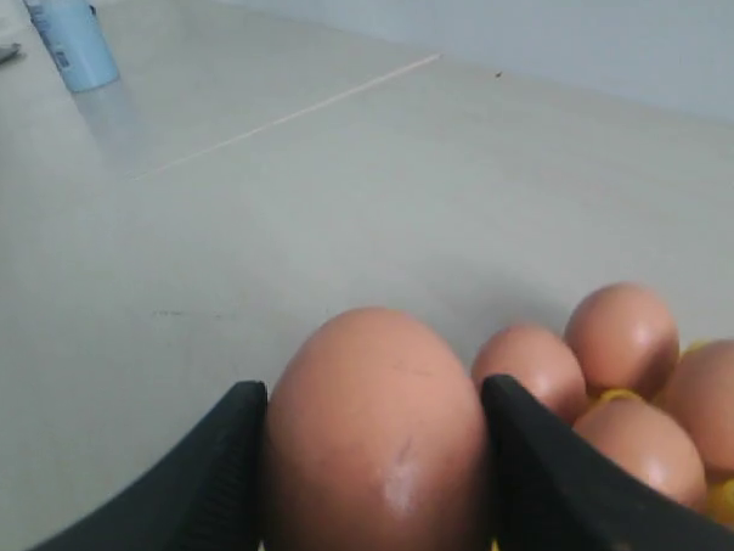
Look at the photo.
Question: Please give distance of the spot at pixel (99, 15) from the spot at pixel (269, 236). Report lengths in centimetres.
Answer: Looks like 142.4 cm.

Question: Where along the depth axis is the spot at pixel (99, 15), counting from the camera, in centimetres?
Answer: Somewhere near 156.8 cm.

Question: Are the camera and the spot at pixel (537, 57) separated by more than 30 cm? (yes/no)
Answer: yes

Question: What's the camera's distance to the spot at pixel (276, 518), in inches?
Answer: Looks like 3.8 in.

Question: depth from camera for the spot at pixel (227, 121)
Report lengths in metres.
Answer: Estimated at 0.707 m.

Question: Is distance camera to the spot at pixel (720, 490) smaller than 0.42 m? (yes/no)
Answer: yes

